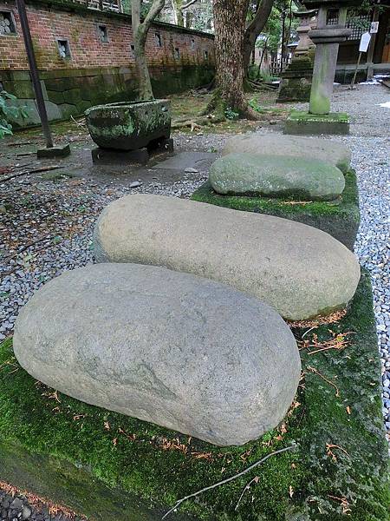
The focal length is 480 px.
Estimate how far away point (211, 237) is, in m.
2.394
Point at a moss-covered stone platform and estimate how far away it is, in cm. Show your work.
Position in the image: (301, 212)
Edges: (191, 196), (358, 217)
Size in pixels = √((358 − 191)² + (217 − 196)²) = 168 px
Real size ≈ 99.8 cm
Distance = focal length × real size ÷ size in pixels = 480 × 99.8 ÷ 168 = 285.1 cm
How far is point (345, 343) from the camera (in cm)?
221.5
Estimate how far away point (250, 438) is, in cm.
191.6
